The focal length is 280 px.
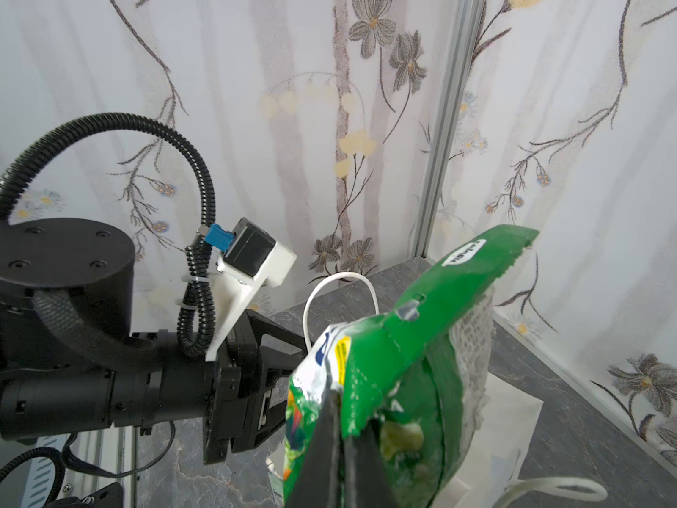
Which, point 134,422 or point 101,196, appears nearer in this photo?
point 134,422

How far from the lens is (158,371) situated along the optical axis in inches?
7.70

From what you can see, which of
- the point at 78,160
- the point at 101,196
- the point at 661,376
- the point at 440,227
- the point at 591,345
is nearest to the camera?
the point at 78,160

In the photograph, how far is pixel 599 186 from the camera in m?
0.46

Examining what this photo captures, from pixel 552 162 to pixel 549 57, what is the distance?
16.1 centimetres

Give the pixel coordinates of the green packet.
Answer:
(408, 352)

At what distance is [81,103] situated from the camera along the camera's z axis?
360 millimetres

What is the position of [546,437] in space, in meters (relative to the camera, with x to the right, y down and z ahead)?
(0.339, 0.279, 0.472)

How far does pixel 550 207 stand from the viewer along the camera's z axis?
0.53 m

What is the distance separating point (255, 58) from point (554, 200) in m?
0.56

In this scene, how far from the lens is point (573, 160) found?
1.555 ft

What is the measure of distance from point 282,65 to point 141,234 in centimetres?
34.5

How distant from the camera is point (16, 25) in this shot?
0.30 meters

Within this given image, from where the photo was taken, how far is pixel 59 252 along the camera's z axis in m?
0.15

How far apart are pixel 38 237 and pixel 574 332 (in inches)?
29.25

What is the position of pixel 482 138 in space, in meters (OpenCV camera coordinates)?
(0.306, -0.230, 0.600)

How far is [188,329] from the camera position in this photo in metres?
0.20
